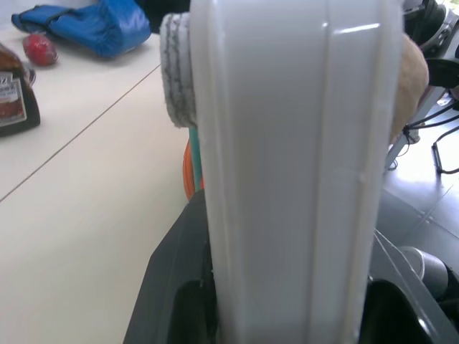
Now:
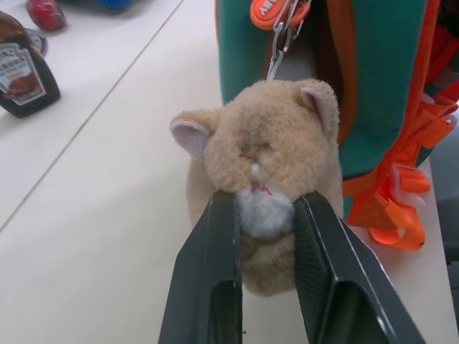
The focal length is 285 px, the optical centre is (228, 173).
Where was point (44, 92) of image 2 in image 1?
[25, 118]
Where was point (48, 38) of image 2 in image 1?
[37, 71]
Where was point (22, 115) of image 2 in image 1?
out of view
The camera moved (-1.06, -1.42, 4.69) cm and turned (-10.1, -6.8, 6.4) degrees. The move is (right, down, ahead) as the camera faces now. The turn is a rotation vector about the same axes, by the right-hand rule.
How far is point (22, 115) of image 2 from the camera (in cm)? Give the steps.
Same point in image 1: out of view, so can't triangulate
Depth by eye ≈ 36.6 cm
